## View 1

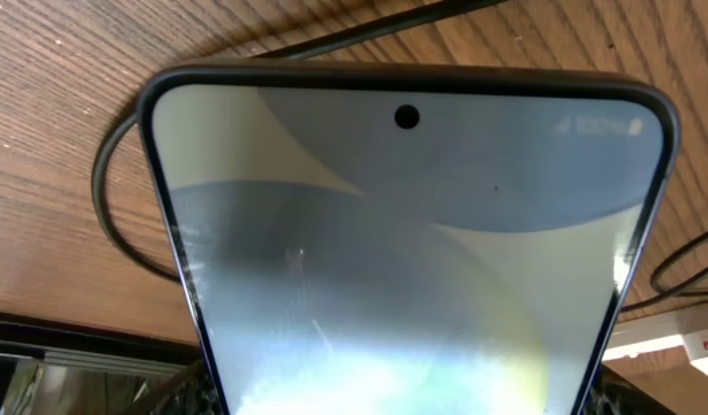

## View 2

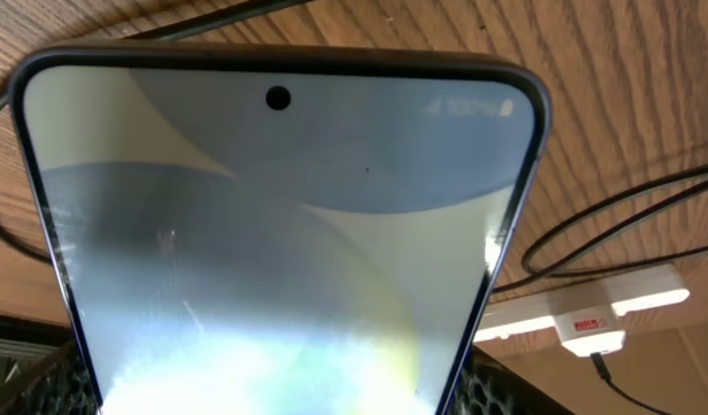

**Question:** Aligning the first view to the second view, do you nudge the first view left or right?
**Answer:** left

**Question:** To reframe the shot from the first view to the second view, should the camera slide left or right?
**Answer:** right

